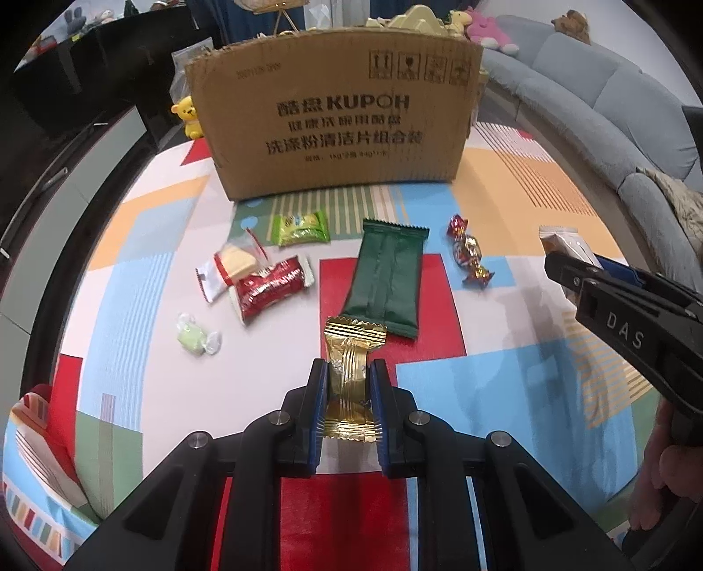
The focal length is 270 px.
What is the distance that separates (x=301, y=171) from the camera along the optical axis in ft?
0.735

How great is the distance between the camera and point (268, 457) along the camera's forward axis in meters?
0.061

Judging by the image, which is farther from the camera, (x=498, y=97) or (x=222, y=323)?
(x=498, y=97)

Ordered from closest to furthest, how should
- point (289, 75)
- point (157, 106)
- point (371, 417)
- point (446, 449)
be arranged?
1. point (446, 449)
2. point (371, 417)
3. point (289, 75)
4. point (157, 106)

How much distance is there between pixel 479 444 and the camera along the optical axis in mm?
68

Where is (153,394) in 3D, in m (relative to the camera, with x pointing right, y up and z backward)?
(-0.149, -0.073, -0.157)

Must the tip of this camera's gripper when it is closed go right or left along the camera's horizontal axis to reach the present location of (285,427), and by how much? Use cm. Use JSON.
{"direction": "left", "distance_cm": 1.9}

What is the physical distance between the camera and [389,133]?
19.7 cm

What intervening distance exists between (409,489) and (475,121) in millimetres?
482

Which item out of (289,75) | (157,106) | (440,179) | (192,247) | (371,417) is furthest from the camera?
(157,106)

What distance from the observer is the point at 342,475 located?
0.440 feet

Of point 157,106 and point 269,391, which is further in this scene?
point 157,106

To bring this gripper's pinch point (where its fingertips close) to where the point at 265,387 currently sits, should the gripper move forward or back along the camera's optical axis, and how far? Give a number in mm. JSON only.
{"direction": "forward", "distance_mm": 31}

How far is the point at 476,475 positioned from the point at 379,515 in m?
0.095

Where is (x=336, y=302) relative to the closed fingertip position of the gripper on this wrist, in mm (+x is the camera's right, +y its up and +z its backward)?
(-8, 32, -60)

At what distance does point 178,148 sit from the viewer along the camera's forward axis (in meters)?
0.345

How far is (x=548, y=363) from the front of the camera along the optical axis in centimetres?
15.9

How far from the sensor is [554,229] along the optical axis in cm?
13.4

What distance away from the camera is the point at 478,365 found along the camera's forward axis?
16.3 centimetres

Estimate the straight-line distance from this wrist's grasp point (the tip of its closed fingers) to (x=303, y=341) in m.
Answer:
0.056

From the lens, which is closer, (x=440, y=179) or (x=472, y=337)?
(x=472, y=337)

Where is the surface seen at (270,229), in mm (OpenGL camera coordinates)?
(-69, 61, -227)

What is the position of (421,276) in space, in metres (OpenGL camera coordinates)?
(0.053, 0.016, -0.193)

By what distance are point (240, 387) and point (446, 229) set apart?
206mm

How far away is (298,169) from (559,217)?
11.54 inches

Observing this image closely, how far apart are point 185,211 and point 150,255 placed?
2.54 inches

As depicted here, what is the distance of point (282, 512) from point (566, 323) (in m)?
0.253
